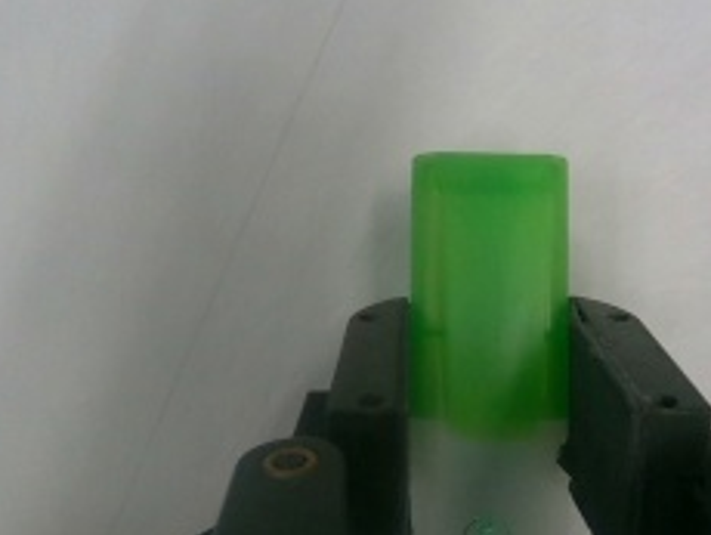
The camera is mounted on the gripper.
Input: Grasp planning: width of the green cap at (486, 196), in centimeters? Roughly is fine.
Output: 2 centimetres
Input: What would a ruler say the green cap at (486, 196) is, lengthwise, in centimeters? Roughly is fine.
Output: 4 centimetres
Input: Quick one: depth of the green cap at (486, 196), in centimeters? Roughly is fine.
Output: 9 centimetres
